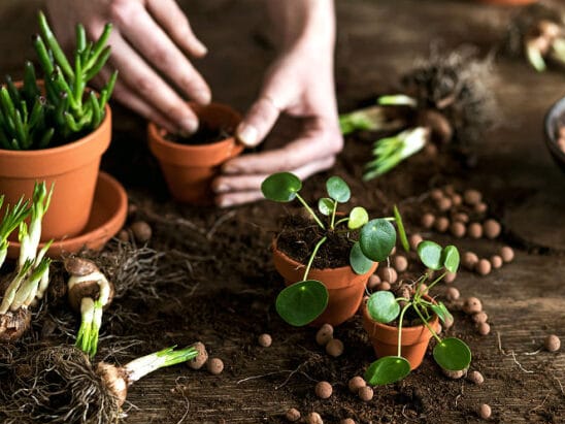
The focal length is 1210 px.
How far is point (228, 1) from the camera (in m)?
1.443
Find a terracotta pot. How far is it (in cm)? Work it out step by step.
Position in the image: (333, 283)
Edge pixels: (272, 255), (359, 303)
Size in pixels = √((359 − 272)² + (303 − 255)²) = 99 px
Real size ≈ 7.5 cm
Distance = focal length × real size ÷ size in pixels = 1210 × 7.5 ÷ 99 = 91.7 cm
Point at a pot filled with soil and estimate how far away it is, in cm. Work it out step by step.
Position in the image: (327, 253)
Edge pixels: (323, 323), (329, 178)
Size in pixels = √((329 − 323)² + (323 − 178)²) = 145 px
Real size ≈ 10.8 cm
Distance = focal length × real size ÷ size in pixels = 1210 × 10.8 ÷ 145 = 90.1 cm
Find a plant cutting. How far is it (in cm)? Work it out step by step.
Position in the image: (430, 111)
Edge pixels: (366, 165), (492, 74)
Size in pixels = √((492 − 366)² + (165 − 74)²) = 155 px
Real size ≈ 15.2 cm
Distance = focal length × real size ÷ size in pixels = 1210 × 15.2 ÷ 155 = 118.7 cm
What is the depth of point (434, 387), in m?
0.894
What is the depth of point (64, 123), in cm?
92.9
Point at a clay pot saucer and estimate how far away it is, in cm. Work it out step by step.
Position in the image: (96, 223)
Edge pixels: (12, 258), (126, 194)
Size in pixels = √((126 − 12)² + (258 − 194)²) = 131 px
Real size ≈ 11.0 cm
Distance = focal length × real size ÷ size in pixels = 1210 × 11.0 ÷ 131 = 101.6 cm
